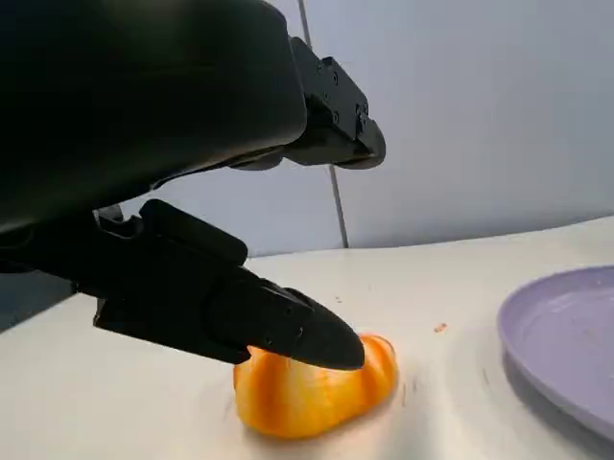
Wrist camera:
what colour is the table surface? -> it's a creamy off-white.
Check: the point at (579,205) nearer than 25 cm to camera? -> Nope.
Need depth of the point at (281,425) from the camera. -> About 21.1 cm.
Tell me if the point at (182,387) is beyond 20 cm from the camera. -> Yep.
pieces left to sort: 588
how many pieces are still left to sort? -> 588 pieces
is the camera less than 10 cm away from the plate @ (566,335) -> Nope.
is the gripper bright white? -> no, the gripper is black.
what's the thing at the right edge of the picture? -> a purple plate
